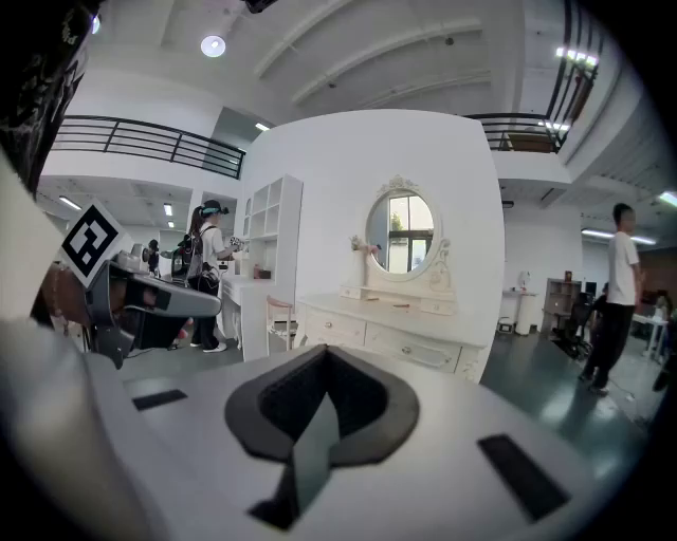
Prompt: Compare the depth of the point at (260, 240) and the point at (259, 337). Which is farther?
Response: The point at (260, 240)

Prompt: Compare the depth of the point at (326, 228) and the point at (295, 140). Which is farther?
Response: The point at (295, 140)

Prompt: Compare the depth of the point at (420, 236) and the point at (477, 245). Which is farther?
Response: The point at (420, 236)

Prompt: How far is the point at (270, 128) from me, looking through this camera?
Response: Around 2.30 m

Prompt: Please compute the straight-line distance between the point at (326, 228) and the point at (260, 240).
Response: Around 0.95 m

